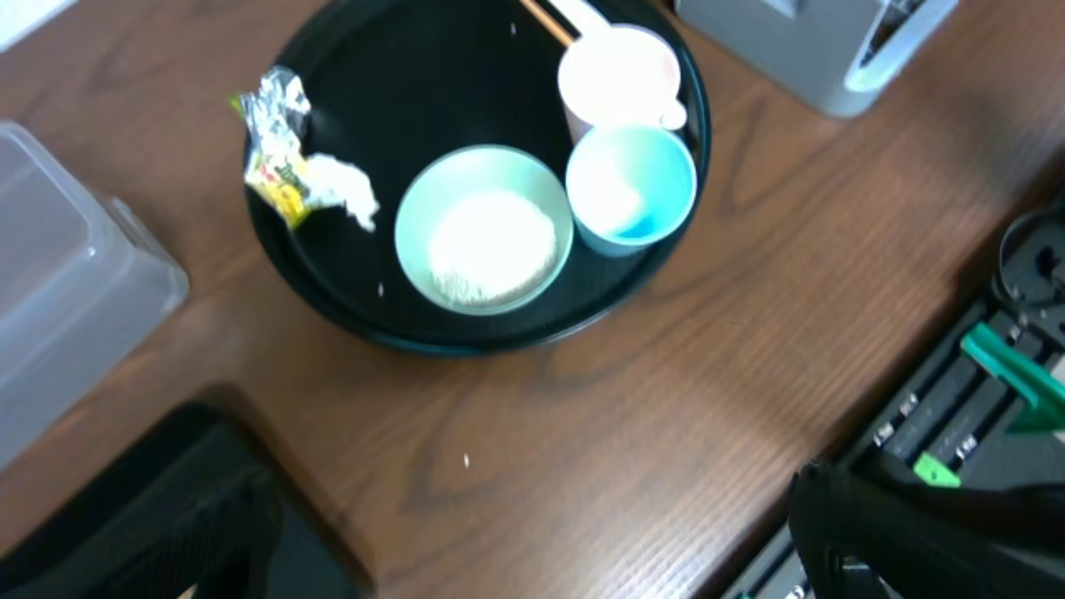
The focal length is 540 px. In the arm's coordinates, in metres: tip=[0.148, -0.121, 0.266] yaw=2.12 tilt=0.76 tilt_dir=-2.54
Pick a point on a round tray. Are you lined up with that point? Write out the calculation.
Round tray: pixel (426, 72)
Going straight down, the gripper lands at: (551, 477)
Error right in the image: about -0.105 m
Error up in the image: about 0.322 m
Image right, in the arm's axes = (cos(yaw), sin(yaw)) = (cos(2.12), sin(2.12)) = (-0.522, 0.853)
Image up, in the arm's axes = (-sin(yaw), cos(yaw)) = (-0.853, -0.522)
Move = error right * image right + error up * image up = -0.105 * (-0.522, 0.853) + 0.322 * (-0.853, -0.522) = (-0.220, -0.258) m
Goal = tip + move = (0.148, -0.121) + (-0.220, -0.258) = (-0.072, -0.379) m
Distance to move = sqrt((-0.220)^2 + (-0.258)^2) = 0.339 m
Lined up (within 0.02 m)? 0.339 >= 0.02, so no
